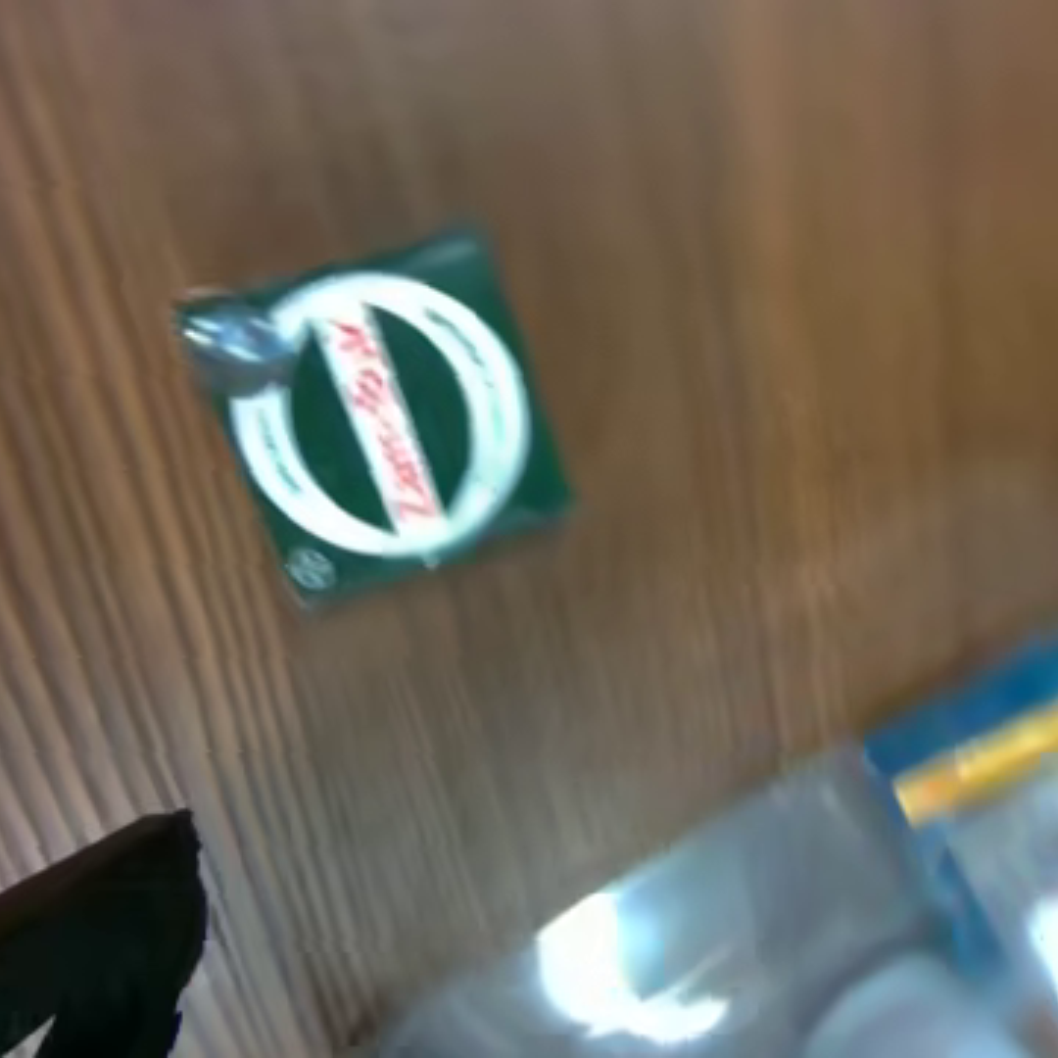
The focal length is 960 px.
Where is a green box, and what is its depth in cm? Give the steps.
Pixel: (392, 442)
Edge pixels: (328, 267), (425, 566)
Size in the image = sqrt((425 - 328)^2 + (566 - 267)^2) = 314 px
Real size: about 6.2 cm
Distance = focal length * real size / size in the image = 960 * 6.2 / 314 = 19.0 cm
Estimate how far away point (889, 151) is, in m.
0.22
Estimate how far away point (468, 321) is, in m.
0.19
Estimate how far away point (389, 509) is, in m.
0.20
